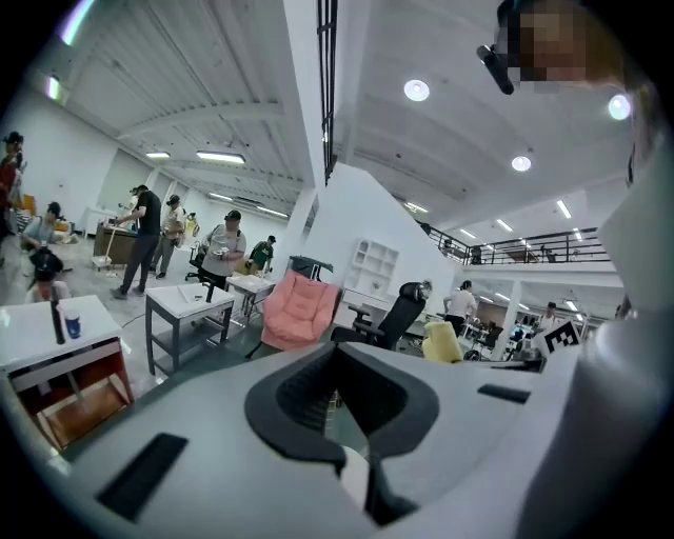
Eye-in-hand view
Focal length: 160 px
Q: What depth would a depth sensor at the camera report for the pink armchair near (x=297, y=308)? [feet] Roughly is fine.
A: 5 ft
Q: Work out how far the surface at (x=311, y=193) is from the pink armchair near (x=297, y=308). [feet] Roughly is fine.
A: 7 ft
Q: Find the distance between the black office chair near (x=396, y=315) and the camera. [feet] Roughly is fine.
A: 5 ft
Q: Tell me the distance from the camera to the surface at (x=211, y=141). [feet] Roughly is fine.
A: 6 ft
